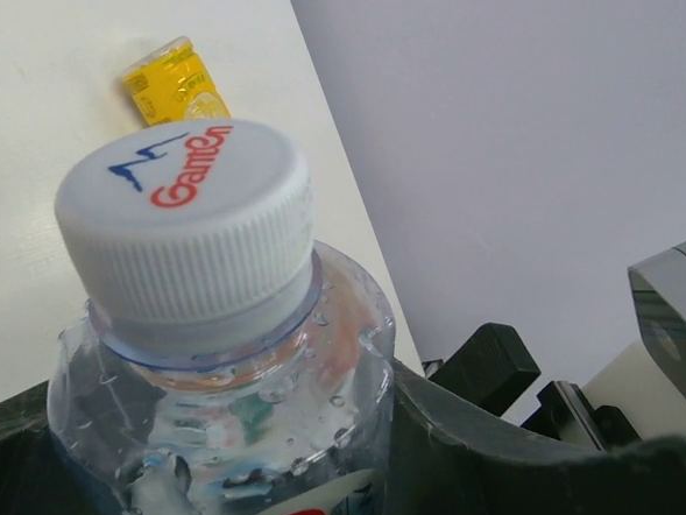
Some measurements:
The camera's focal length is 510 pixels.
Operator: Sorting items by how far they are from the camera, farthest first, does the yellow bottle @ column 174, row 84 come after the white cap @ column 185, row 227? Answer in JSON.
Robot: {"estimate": "no"}
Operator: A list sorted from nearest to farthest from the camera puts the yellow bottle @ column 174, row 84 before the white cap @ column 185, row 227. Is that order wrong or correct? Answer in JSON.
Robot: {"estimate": "wrong"}
